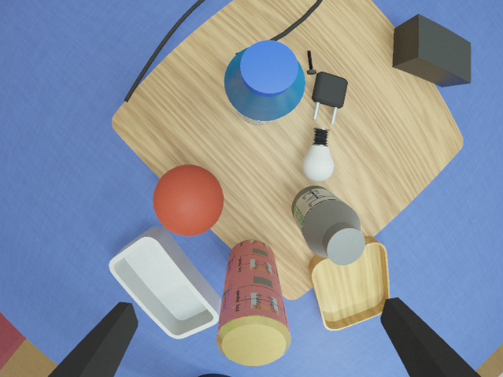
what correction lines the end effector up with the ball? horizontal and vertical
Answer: left: 55 mm and up: 15 mm
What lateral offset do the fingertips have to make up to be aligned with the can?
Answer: left: 4 mm
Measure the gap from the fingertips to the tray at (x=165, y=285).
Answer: ~241 mm
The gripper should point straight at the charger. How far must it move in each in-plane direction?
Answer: right: 70 mm and up: 109 mm
